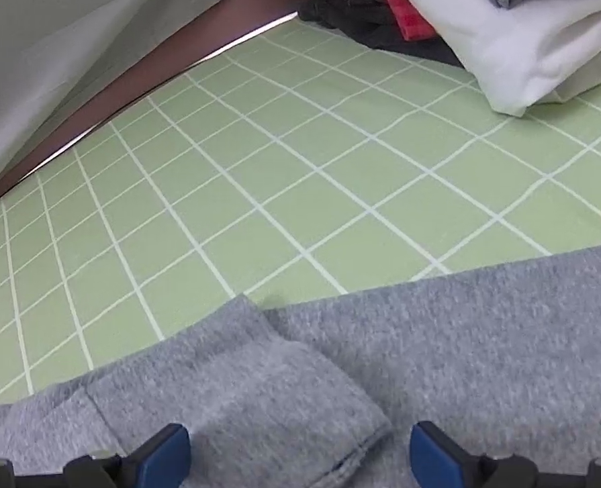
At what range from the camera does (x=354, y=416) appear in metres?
0.14

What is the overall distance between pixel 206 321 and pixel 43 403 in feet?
0.26

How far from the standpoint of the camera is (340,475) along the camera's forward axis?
0.433ft

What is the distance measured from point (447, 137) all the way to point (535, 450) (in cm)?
17.5

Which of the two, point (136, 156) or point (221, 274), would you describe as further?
point (136, 156)

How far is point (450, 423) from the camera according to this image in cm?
15.1

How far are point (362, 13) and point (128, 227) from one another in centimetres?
24.4

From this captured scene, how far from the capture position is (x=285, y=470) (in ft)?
0.43

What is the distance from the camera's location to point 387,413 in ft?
0.52

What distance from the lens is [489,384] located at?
6.19 inches

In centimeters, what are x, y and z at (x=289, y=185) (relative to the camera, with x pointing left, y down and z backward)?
(0.6, -3.1, -26.8)

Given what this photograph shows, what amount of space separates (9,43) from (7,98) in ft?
0.15

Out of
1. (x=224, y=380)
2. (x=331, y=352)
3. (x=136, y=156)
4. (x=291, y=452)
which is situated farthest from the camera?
(x=136, y=156)

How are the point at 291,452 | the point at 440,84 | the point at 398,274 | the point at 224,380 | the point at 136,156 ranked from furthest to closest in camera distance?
the point at 136,156 > the point at 440,84 > the point at 398,274 > the point at 224,380 > the point at 291,452

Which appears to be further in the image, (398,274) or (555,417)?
(398,274)

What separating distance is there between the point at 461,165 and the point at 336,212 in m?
0.07

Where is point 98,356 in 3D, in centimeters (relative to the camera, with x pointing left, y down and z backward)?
(9.8, 5.2, -22.3)

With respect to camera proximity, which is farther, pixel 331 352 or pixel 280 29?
pixel 280 29

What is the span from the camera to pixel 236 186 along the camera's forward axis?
280 millimetres

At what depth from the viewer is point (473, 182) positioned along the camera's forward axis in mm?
232

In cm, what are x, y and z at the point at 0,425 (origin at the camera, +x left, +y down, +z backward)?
(13.7, 7.8, -18.6)

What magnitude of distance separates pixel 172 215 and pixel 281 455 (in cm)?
17.8

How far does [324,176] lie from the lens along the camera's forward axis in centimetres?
26.4
